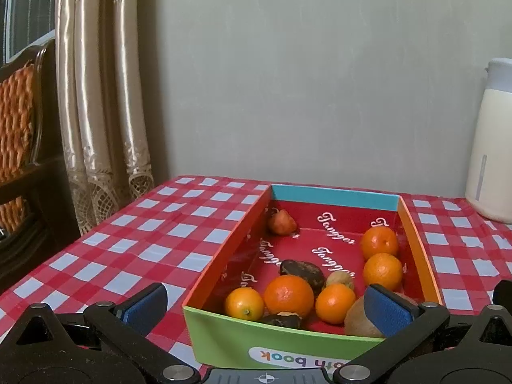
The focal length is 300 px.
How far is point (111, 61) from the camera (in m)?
0.532
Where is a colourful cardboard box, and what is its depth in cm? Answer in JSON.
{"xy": [306, 349], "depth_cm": 16.0}
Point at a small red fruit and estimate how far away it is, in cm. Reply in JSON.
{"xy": [280, 221], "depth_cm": 36.3}
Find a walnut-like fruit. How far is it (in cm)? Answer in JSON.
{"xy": [341, 278], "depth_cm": 25.1}
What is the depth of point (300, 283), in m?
0.230
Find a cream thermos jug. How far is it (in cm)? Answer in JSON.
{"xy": [508, 144], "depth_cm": 33.5}
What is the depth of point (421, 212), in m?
0.431
